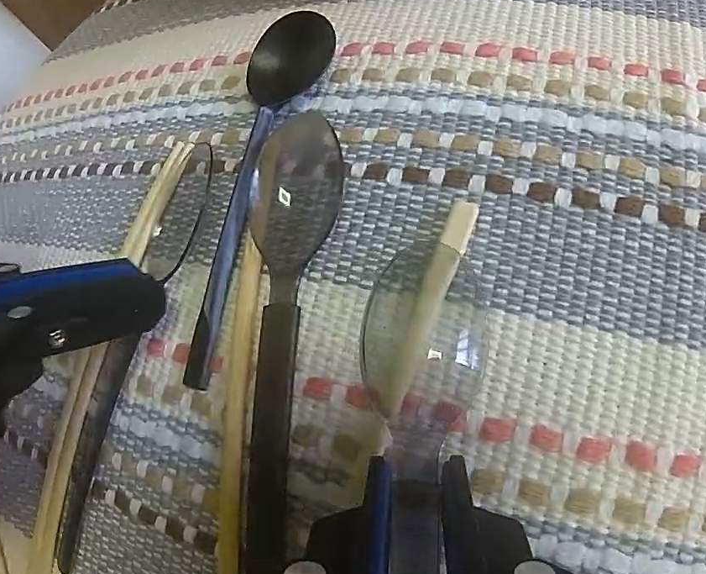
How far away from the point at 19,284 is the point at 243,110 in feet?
0.331

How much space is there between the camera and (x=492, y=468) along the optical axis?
0.114 m

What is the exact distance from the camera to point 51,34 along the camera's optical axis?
504 millimetres

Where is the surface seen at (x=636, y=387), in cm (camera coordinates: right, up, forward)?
(6.7, -2.3, 10.8)

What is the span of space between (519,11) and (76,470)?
223mm

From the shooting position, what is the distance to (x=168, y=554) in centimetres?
13.6

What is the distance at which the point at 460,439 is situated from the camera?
0.119 meters

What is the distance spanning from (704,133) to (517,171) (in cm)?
5.9

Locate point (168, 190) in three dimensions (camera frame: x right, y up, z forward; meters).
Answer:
(-0.069, 0.037, 0.181)

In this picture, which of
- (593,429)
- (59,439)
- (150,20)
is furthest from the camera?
(150,20)

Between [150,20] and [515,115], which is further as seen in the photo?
[150,20]

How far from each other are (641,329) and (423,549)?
7.4 cm

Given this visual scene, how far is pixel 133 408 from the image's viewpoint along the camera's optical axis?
0.512ft

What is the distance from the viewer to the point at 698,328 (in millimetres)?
106

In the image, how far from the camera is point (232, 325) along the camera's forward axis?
5.96 inches

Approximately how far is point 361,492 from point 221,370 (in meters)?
0.056

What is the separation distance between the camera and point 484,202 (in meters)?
0.137

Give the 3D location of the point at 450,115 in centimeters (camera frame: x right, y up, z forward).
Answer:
(2.8, 5.3, 15.0)

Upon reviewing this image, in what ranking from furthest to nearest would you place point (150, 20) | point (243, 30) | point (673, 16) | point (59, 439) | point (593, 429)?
point (150, 20)
point (243, 30)
point (59, 439)
point (673, 16)
point (593, 429)

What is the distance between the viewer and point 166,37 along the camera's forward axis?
0.733 feet

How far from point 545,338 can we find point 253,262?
3.47 inches

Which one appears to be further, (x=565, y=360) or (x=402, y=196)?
(x=402, y=196)

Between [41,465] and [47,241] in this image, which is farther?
[47,241]
